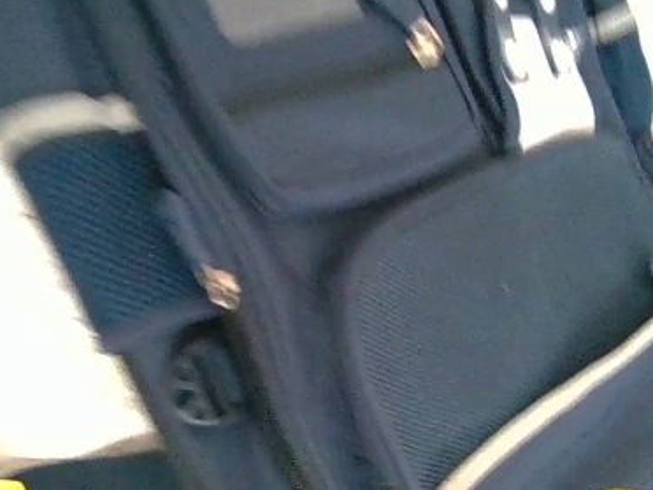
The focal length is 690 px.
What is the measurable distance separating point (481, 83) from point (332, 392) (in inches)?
6.23

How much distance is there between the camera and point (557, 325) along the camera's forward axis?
0.310 m

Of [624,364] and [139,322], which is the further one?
[624,364]

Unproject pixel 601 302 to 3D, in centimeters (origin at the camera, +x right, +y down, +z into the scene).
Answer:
(13.3, 2.8, 33.7)

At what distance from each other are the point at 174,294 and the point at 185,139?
0.177ft

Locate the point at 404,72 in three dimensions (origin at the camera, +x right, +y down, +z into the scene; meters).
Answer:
(0.032, -0.070, 0.294)

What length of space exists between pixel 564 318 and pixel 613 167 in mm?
101

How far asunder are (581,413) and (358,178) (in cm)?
14.8

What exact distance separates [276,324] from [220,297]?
22 millimetres

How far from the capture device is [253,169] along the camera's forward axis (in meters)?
0.243

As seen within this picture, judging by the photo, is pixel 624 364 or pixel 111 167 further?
pixel 624 364

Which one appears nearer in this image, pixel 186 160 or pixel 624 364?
pixel 186 160

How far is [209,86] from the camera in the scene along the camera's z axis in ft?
0.805

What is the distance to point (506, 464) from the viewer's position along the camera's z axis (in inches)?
10.62

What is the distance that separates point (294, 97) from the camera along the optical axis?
264 millimetres

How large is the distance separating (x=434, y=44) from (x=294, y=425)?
0.566 feet

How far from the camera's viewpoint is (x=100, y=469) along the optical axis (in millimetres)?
266

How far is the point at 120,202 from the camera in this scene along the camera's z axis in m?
0.237

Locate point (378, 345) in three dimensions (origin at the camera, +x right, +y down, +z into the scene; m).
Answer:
(0.019, 0.036, 0.246)

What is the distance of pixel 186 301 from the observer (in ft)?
0.791

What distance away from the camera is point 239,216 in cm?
24.2
